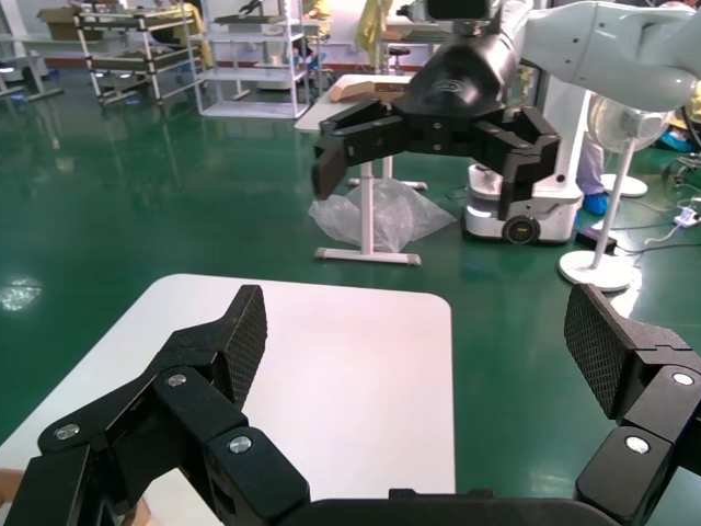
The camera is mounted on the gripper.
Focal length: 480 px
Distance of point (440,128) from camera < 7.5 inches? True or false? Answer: false
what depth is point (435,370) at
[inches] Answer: Around 28.2 inches.
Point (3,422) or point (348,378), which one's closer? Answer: Point (348,378) is closer to the camera.
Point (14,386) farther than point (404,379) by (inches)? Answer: Depth difference is 37.2 inches.
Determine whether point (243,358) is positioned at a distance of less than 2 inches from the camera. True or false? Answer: false
